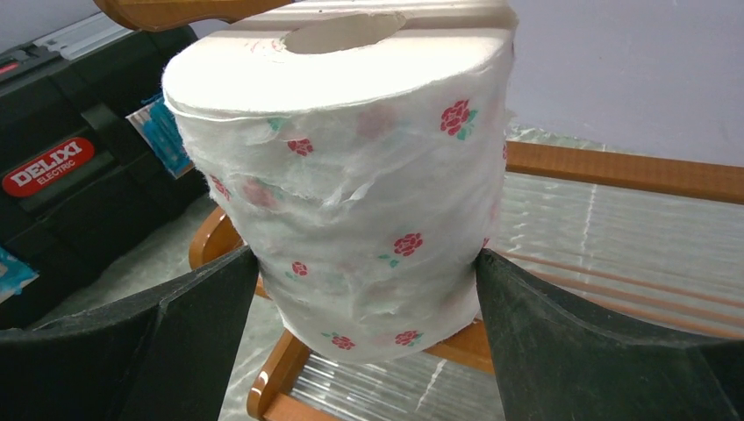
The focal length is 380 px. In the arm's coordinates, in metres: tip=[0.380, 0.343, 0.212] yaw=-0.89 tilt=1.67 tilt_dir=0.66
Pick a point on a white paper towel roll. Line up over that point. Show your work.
White paper towel roll: at (342, 116)
Spot straight below the gripper: (364, 256)
Error right in the image ≈ 0.012 m, ignoring height (the point only appears left of the landing spot because of the viewpoint)
Error up in the image ≈ -0.021 m, ignoring height (the point only appears above the landing spot because of the viewpoint)
Image right, in the arm's axes = (cos(yaw), sin(yaw)) = (cos(-0.89), sin(-0.89)) = (0.629, -0.777)
Image up, in the arm's axes = (-sin(yaw), cos(yaw)) = (0.777, 0.629)
Move = error right × image right + error up × image up = 0.012 × (0.629, -0.777) + (-0.021) × (0.777, 0.629) = (-0.009, -0.023) m
Target = tip + move = (0.380, 0.343) + (-0.009, -0.023) = (0.371, 0.320) m
Distance to move = √((-0.009)² + (-0.023)²) = 0.025 m
Lined up before moving (within 0.02 m)? 0.025 ≥ 0.02, so no
